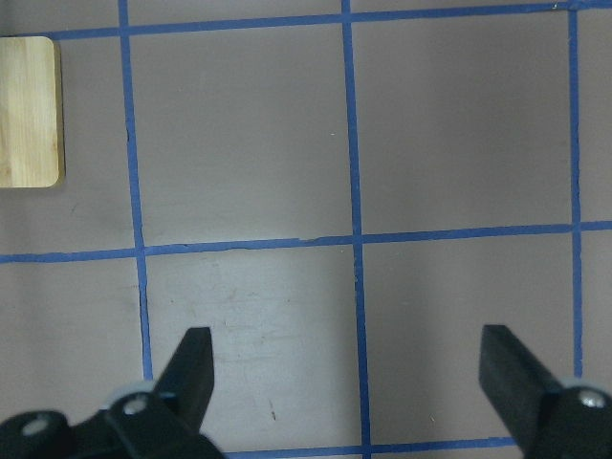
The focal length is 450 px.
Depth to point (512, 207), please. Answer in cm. Approximately 48.7 centimeters
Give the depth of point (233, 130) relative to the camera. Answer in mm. Approximately 485 millimeters
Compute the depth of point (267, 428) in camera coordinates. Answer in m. Approximately 0.502 meters
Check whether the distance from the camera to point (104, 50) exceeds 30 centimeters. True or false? True
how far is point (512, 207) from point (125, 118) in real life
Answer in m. Approximately 0.431 meters
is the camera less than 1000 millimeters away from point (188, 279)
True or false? True
